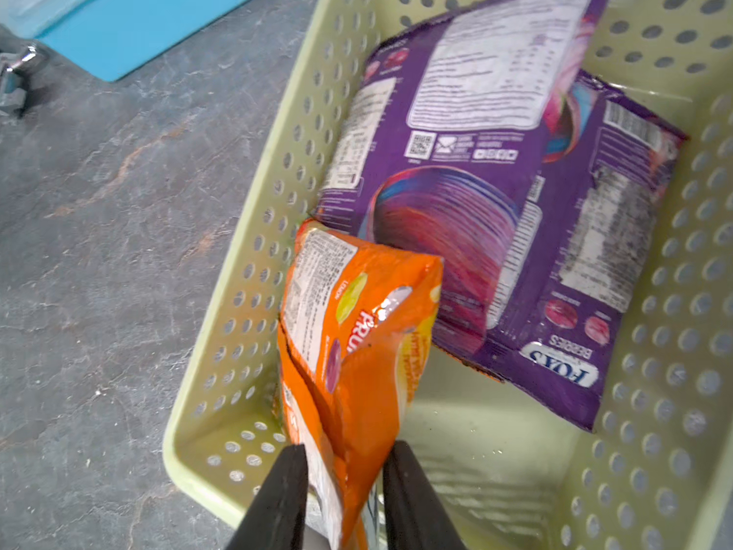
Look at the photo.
Along the horizontal axis of the image, is the purple candy bag located at x=480, y=172 left or right of the orange candy bag located at x=363, y=289?
right

would the basket located at x=572, y=507 travel farther from the camera or closer to it on its way to the orange candy bag located at x=363, y=289?
closer

In this wrist photo, which way must the basket located at x=572, y=507 be shifted sideways to sit at the horizontal centre?
left

